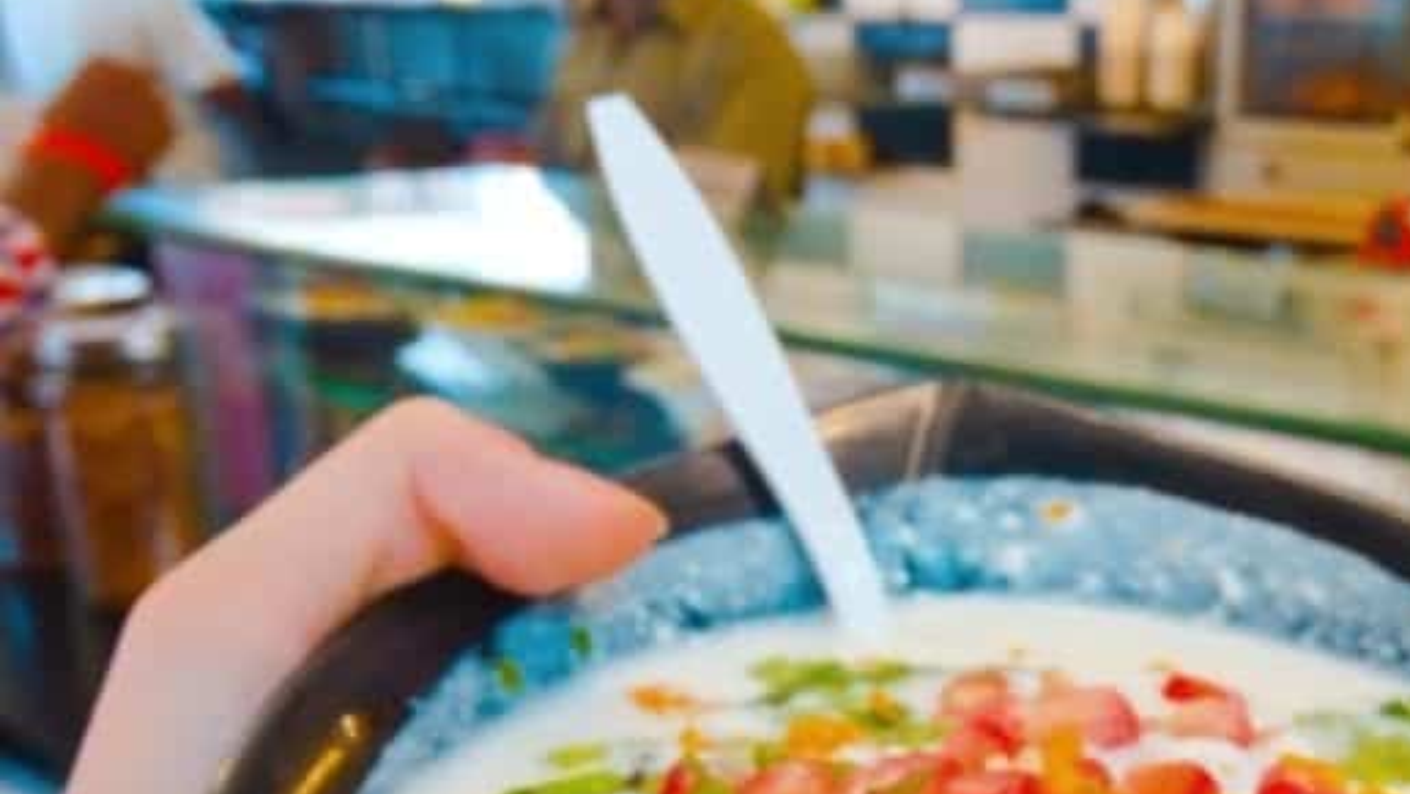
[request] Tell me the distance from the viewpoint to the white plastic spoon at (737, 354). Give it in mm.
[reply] 301mm
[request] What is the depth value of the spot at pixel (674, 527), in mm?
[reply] 308mm
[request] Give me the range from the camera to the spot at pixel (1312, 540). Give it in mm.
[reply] 313mm
